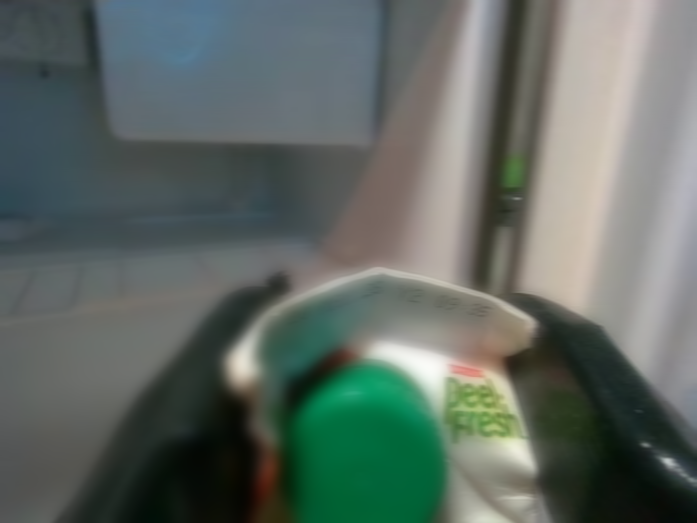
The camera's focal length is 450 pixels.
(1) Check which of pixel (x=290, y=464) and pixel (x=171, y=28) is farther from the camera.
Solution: Pixel (x=171, y=28)
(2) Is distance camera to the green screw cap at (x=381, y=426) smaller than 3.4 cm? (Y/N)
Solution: N
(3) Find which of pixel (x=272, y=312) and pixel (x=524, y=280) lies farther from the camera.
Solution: Pixel (x=524, y=280)
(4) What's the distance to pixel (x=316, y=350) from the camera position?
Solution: 7.8 cm
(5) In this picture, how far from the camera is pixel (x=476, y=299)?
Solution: 8.2 cm
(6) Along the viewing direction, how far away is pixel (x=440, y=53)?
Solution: 27.3 cm
